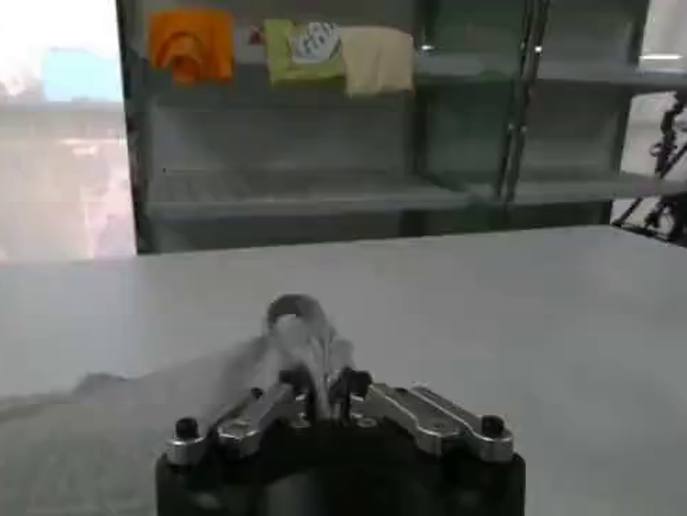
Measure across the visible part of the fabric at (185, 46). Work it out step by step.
True span ≈ 18.2 cm
Edges: (149, 46), (233, 46)
Span in pixels = 233 - 149 = 84 px
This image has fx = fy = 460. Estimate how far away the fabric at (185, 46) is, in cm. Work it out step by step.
Depth = focal length · true span / span in pixels = 460 · 18.2 / 84 = 99.7 cm
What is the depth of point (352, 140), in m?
1.584
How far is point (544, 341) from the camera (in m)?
0.418
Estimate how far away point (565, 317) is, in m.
0.466
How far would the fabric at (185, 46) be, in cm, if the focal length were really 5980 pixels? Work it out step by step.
Depth = focal length · true span / span in pixels = 5980 · 18.2 / 84 = 1295.7 cm
